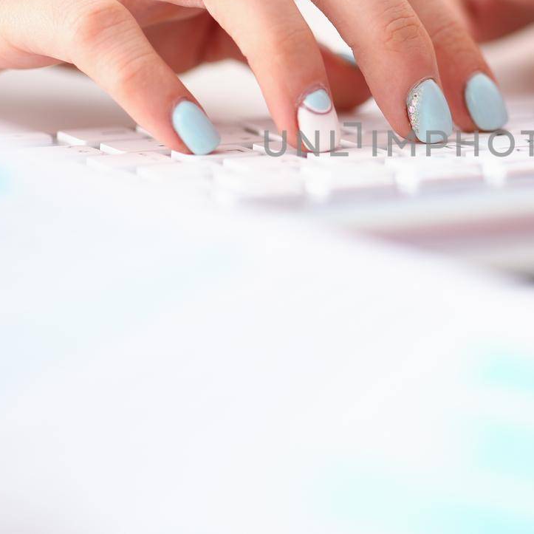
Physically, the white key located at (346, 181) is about 0.018m in length.
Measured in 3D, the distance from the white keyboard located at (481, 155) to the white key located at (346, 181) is 0.042m.
